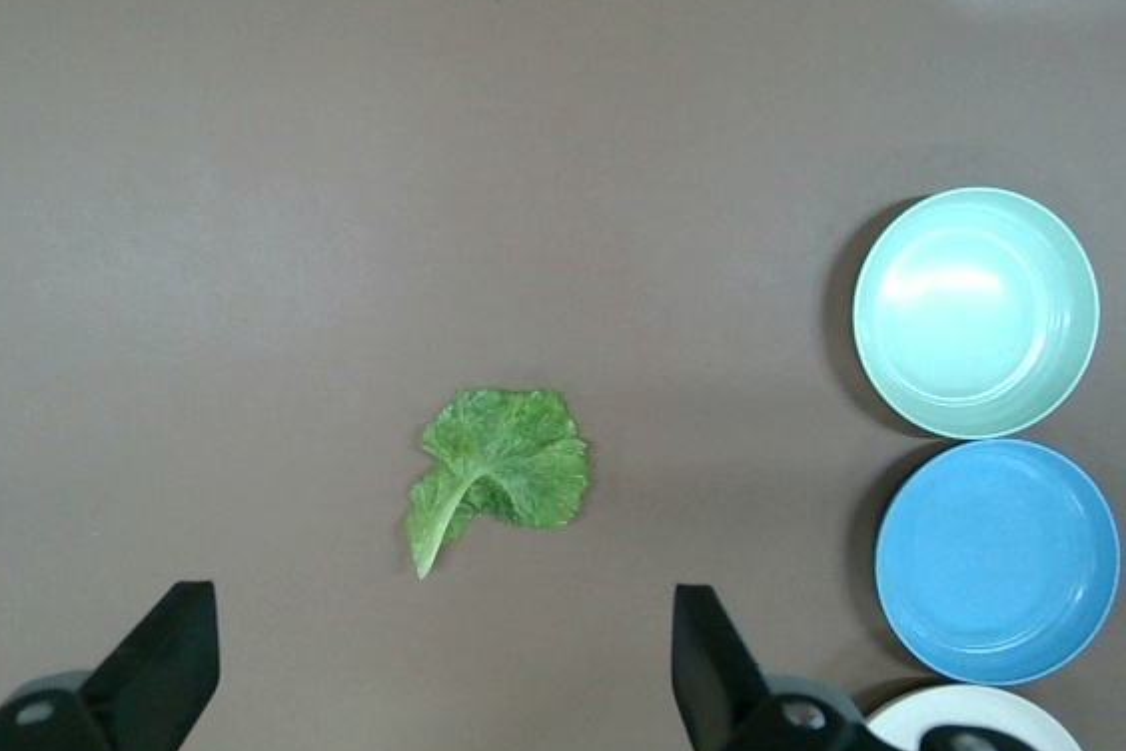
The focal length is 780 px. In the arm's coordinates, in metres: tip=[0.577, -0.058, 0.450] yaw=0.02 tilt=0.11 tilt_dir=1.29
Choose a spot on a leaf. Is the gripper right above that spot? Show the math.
Leaf: at (512, 452)
Spot straight below the gripper: (464, 423)
Gap right in the image ≈ 0.037 m
Gap up in the image ≈ -0.023 m
Image right, in the arm's axes = (cos(yaw), sin(yaw)) = (cos(0.02), sin(0.02)) = (1.000, 0.020)
Image up, in the arm's axes = (-sin(yaw), cos(yaw)) = (-0.020, 1.000)
Move = gap right · image right + gap up · image up = 0.037 · (1.000, 0.020) + (-0.023) · (-0.020, 1.000) = (0.037, -0.022) m
Target = tip + move = (0.577, -0.058) + (0.037, -0.022) = (0.614, -0.080) m
Distance to move = √(0.037² + (-0.022)²) = 0.043 m
Lined up (within 0.02 m)? 0.043 ≥ 0.02, so no
